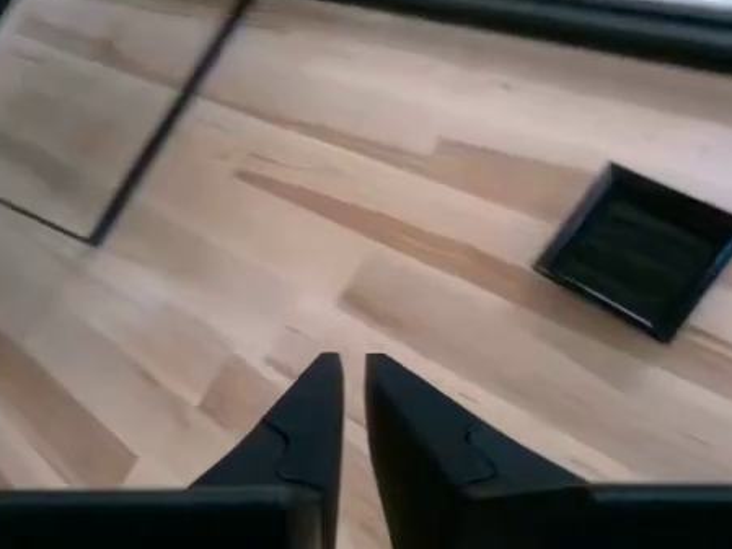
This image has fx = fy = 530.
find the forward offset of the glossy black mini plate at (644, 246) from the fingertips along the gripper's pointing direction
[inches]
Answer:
Approximately 5.1 inches.
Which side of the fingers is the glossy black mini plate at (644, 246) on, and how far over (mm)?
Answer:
Estimate: 139 millimeters to the right.
